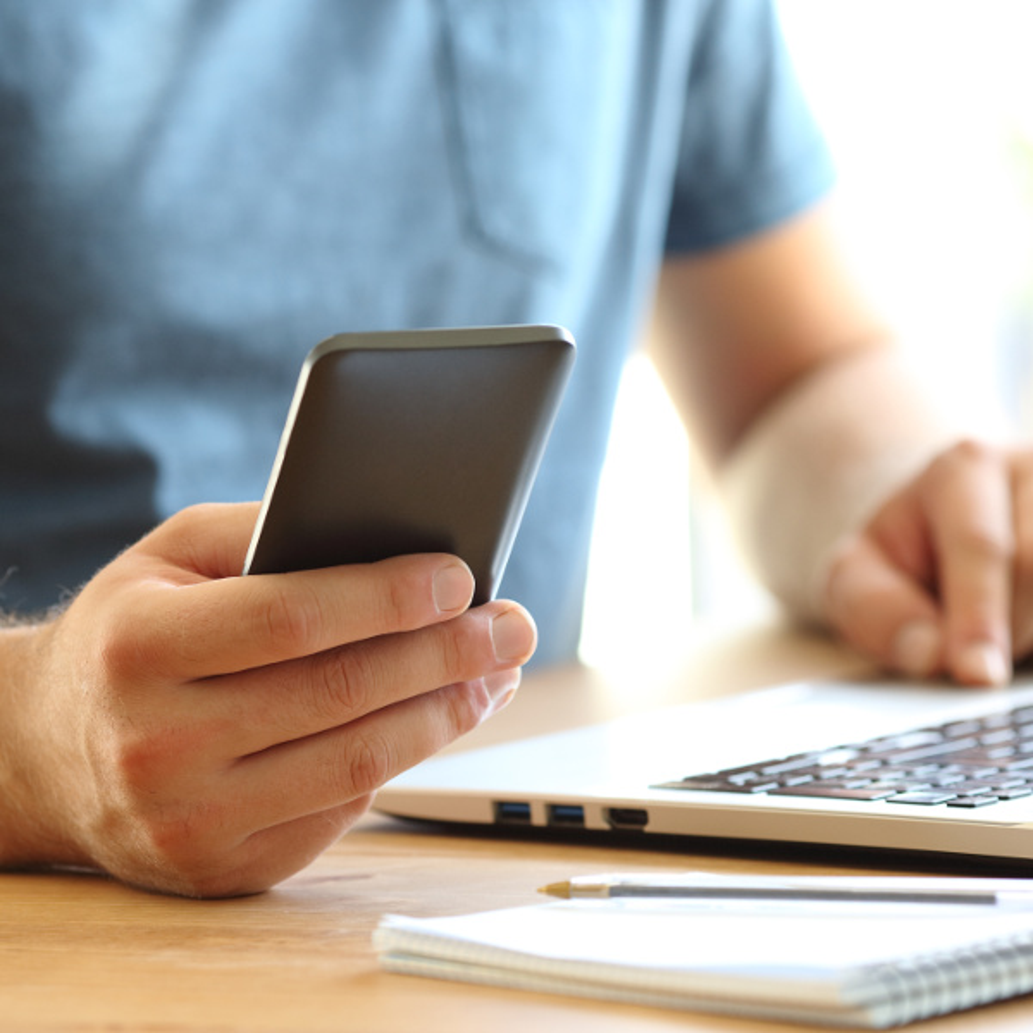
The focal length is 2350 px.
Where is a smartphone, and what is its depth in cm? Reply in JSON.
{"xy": [414, 446], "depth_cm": 54.6}
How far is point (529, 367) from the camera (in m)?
0.543
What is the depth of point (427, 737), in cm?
58.9
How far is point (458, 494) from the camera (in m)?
0.563
